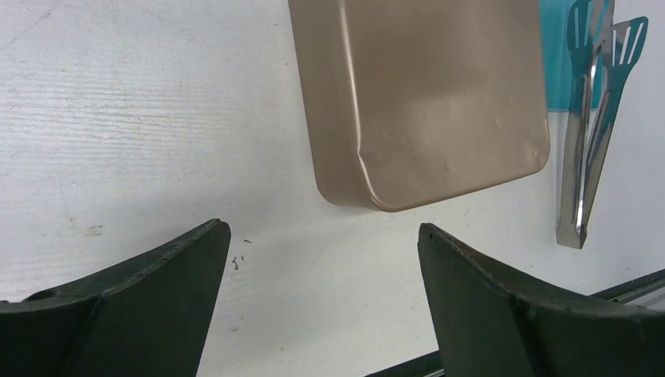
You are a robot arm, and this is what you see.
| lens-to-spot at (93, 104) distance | 20 cm |
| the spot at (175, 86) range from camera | 22 cm |
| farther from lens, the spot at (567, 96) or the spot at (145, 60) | the spot at (567, 96) |
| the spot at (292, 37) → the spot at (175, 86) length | 9 cm |
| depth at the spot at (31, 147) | 19 cm |
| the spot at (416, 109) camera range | 22 cm |
